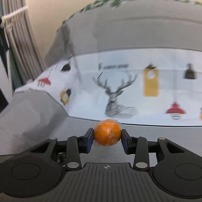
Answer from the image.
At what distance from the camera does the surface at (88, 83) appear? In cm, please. Roughly 52.9 cm.
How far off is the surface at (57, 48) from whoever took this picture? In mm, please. It's about 601 mm away.
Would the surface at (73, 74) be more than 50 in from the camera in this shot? no
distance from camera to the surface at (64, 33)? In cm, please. Maybe 52.4 cm.
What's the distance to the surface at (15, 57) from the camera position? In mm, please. Somewhere near 594 mm.
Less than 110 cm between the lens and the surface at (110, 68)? yes
